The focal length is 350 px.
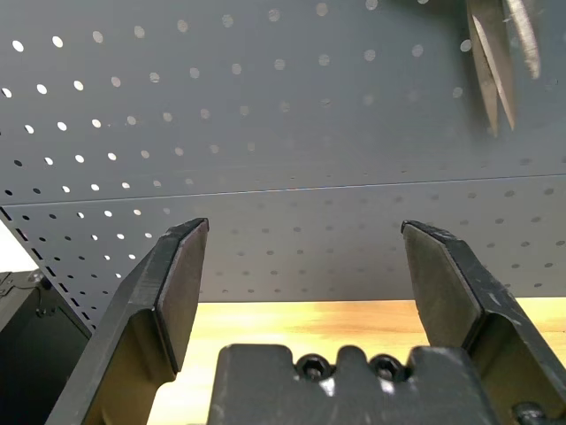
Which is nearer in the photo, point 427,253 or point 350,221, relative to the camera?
point 427,253

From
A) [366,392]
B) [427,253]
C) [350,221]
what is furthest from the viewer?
[350,221]

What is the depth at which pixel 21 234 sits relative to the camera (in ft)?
0.952

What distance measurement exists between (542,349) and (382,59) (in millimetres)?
157

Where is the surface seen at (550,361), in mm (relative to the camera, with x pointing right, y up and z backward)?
(50, -28, -66)

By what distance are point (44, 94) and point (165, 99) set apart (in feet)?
0.250

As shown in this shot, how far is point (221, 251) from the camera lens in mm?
278

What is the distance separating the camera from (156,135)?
221 mm

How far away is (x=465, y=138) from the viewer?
0.205m

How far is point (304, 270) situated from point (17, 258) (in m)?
0.491

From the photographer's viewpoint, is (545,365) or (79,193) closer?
(545,365)

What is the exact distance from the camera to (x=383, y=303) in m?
0.299

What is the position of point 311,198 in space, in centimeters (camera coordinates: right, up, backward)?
(2.0, 1.0, -24.0)

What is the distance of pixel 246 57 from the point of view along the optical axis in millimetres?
188

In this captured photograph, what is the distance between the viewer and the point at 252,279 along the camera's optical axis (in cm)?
29.6

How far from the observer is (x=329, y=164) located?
0.731 ft

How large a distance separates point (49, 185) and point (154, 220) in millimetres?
78

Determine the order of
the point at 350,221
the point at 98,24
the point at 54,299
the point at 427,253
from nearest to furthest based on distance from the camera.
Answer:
1. the point at 427,253
2. the point at 98,24
3. the point at 350,221
4. the point at 54,299

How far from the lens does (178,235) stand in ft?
0.350

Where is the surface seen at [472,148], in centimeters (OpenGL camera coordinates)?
(11.3, 3.9, -20.8)

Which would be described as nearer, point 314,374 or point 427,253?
point 314,374

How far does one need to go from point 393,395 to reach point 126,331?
2.17 inches

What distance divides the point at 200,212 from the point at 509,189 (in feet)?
0.686
